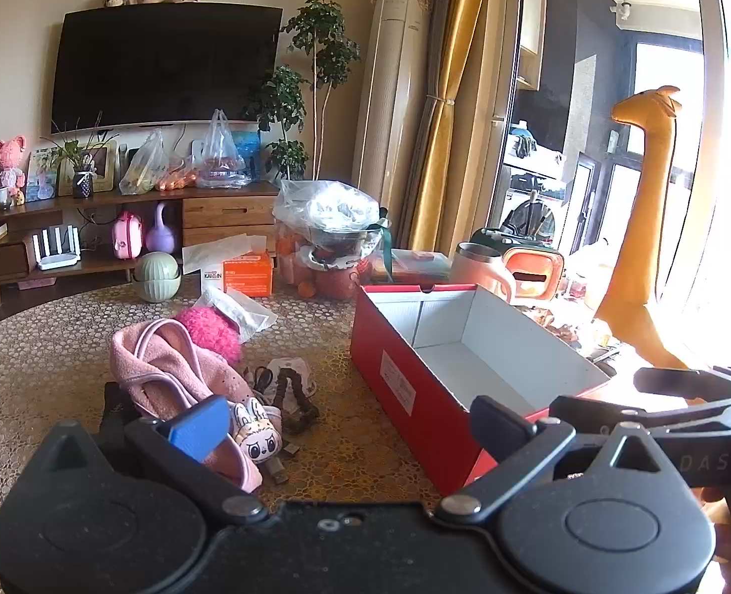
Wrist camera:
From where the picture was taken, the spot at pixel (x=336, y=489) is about 12.6 inches away.
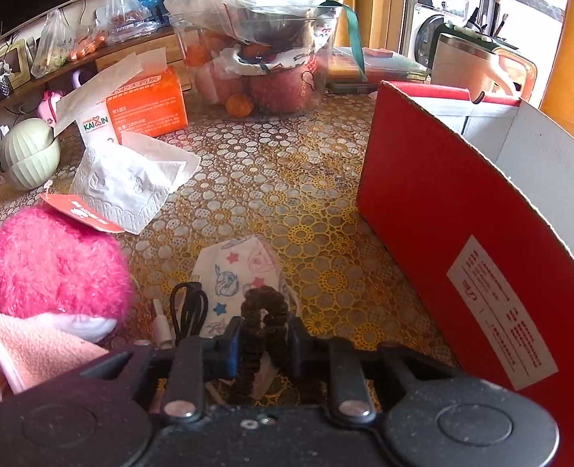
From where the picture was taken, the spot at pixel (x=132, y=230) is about 8.8 inches away.
